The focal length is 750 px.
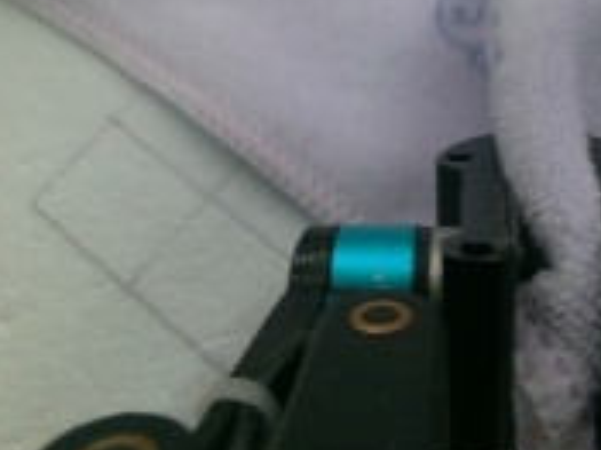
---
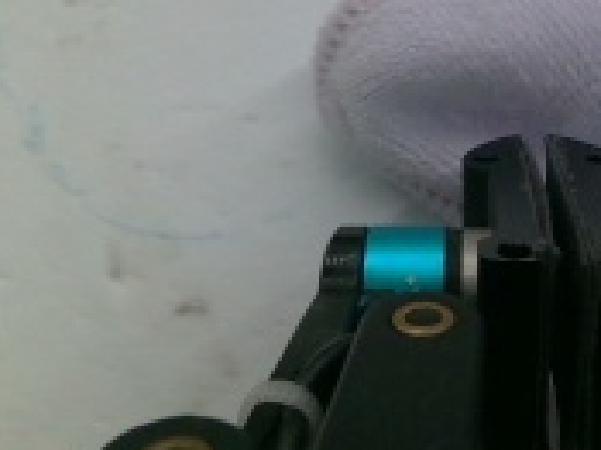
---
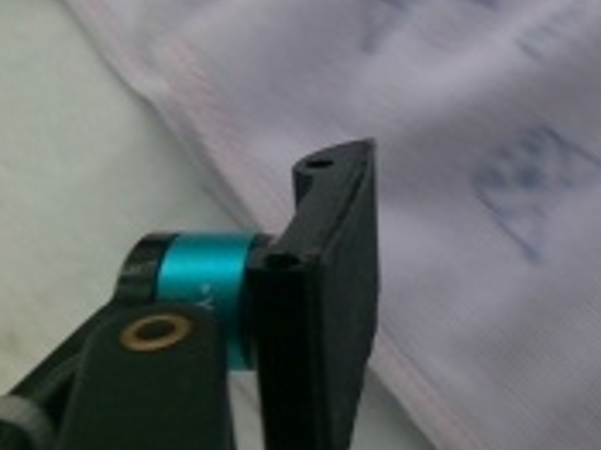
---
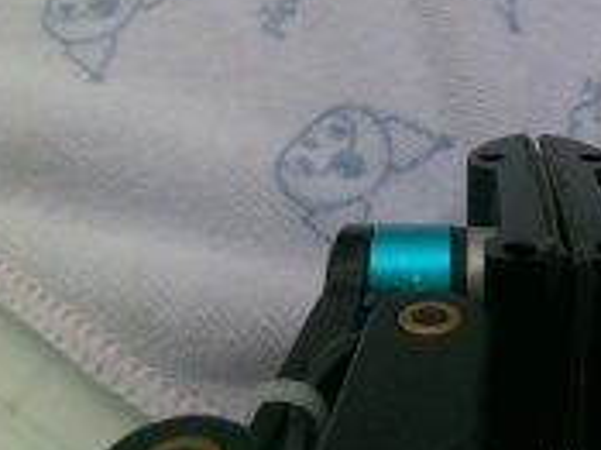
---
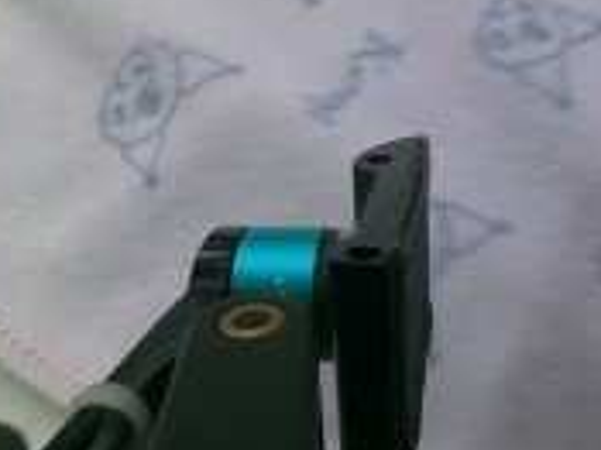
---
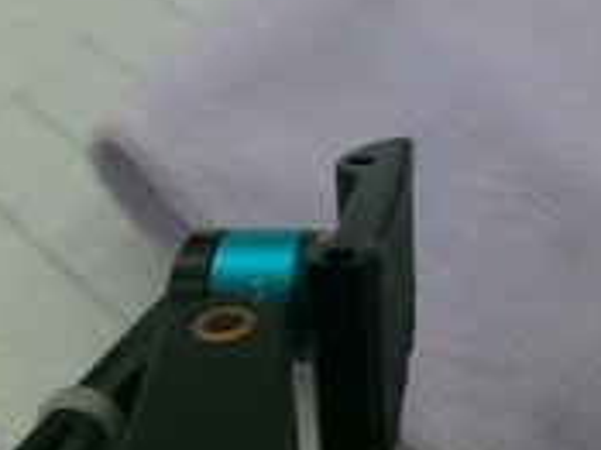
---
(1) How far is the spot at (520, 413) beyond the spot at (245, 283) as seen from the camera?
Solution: approx. 2.0 inches
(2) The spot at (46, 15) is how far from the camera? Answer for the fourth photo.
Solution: approx. 5.8 inches
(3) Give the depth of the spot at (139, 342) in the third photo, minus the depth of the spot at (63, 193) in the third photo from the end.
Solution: -1.9 inches
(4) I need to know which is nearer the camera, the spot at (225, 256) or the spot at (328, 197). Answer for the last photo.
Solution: the spot at (225, 256)
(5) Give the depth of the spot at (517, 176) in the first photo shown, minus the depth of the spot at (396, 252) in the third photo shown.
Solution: -2.3 inches
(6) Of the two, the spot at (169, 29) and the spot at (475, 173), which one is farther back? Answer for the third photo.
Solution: the spot at (169, 29)
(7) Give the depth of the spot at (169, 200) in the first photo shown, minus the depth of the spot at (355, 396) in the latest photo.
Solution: 2.4 inches
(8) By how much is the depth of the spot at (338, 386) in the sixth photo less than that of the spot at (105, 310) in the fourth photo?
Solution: 1.1 inches
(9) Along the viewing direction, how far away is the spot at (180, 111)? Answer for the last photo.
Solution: approx. 6.7 inches
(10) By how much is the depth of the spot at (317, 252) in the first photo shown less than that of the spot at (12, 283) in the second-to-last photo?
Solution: 2.6 inches
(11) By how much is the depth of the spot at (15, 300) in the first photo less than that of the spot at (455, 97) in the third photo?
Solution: 0.9 inches
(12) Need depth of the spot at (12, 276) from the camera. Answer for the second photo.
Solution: approx. 5.2 inches
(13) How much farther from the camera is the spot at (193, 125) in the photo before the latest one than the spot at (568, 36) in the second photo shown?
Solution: 2.5 inches
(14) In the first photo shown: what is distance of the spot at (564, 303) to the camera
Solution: approx. 3.2 inches
